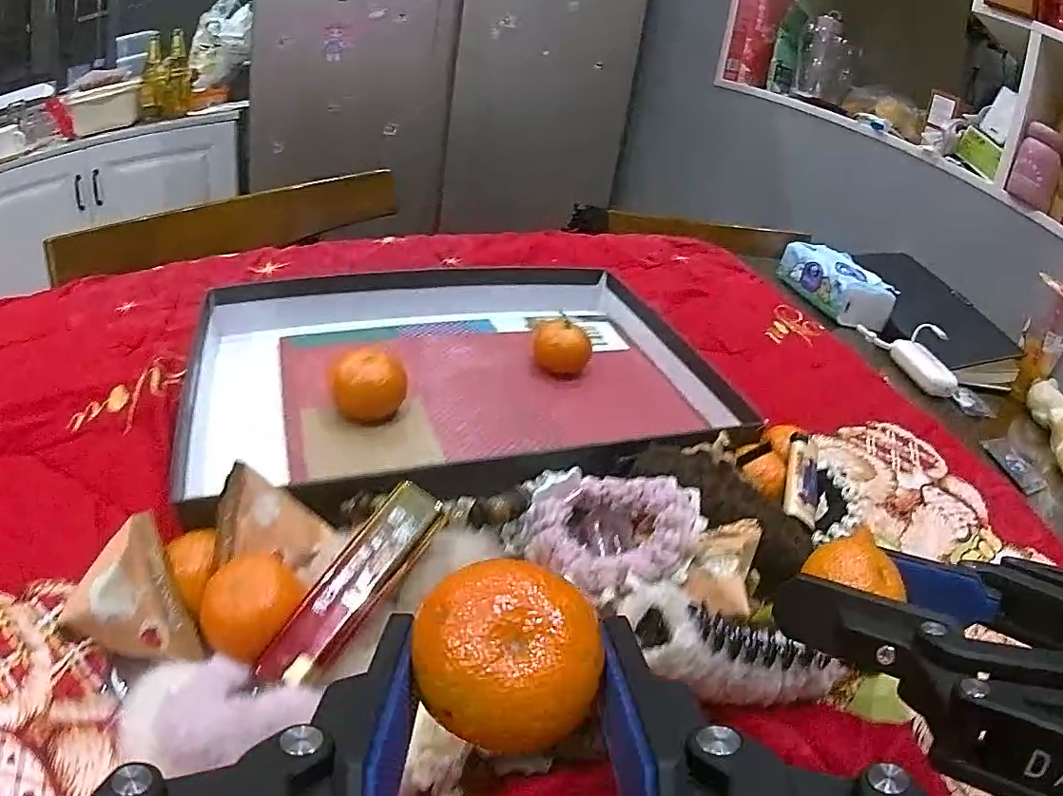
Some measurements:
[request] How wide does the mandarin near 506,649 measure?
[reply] The mandarin near 506,649 is roughly 1.4 in across.
